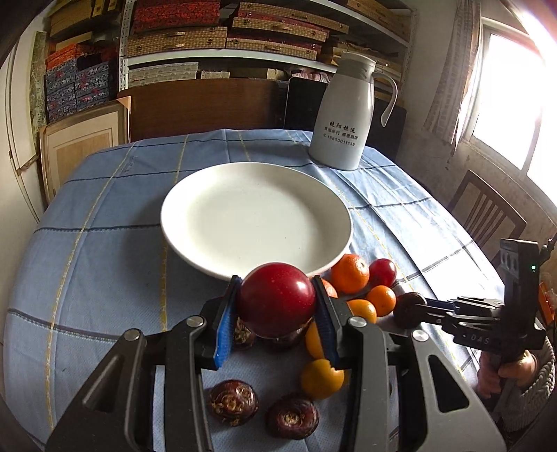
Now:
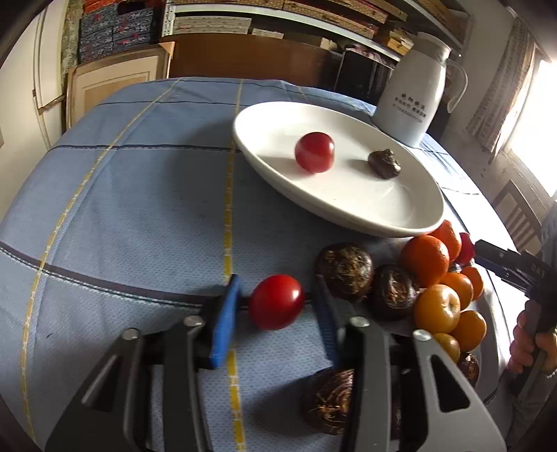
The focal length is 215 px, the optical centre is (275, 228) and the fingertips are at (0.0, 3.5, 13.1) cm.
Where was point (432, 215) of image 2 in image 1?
[335, 250]
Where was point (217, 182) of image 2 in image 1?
[156, 256]
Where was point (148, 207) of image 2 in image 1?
[114, 281]
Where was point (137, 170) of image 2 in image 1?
[103, 250]
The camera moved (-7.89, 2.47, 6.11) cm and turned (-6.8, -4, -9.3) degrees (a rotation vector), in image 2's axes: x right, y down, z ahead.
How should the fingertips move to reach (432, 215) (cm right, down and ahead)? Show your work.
Same point in image 1: (335, 250)
Lens distortion: too large to triangulate
Depth ≈ 17.8 cm
Right of the camera ≈ 16.2 cm
Down from the camera ≈ -1.4 cm
Offset = (right, down, depth) - fingertips = (16.2, -1.4, 17.8) - (0.0, 3.5, 13.1) = (16.2, -4.9, 4.7) cm
Is that point where the fingertips would close? no
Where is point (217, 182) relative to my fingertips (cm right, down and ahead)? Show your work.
Same point in image 1: (156, 256)
Lens distortion: too large to triangulate
Depth ≈ 18.4 cm
Right of the camera ≈ -5.2 cm
Down from the camera ≈ -4.2 cm
Offset = (right, down, depth) - fingertips = (-5.2, -4.2, 18.4) - (0.0, 3.5, 13.1) = (-5.2, -7.7, 5.3) cm
Is that point where the fingertips would close? no
